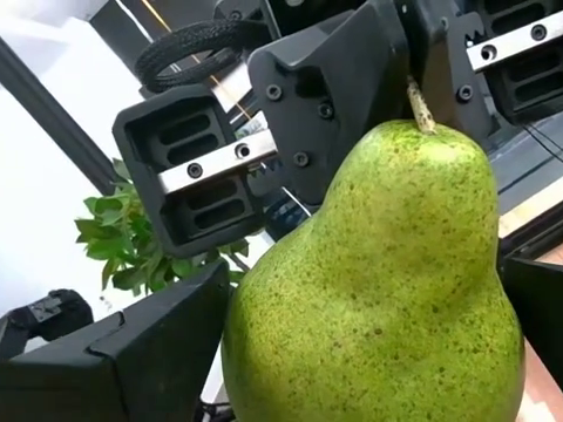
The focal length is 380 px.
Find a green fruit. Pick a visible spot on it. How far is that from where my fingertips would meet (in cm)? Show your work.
Where the fingertips would meet: at (369, 275), depth ≈ 10.9 cm
Green fruit: at (373, 338), depth ≈ 8.3 cm
Forward = object depth - fingertip depth = 8.3 - 10.9 = -2.6 cm
Right of the fingertips ≈ -0.2 cm
Down from the fingertips ≈ 0.9 cm
Straight-line distance = √(forward² + right² + down²) = √((-2.6)² + (-0.2)² + 0.9²) = 2.8 cm
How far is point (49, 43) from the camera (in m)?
2.845
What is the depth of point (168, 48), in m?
0.133
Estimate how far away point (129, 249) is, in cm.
39.8
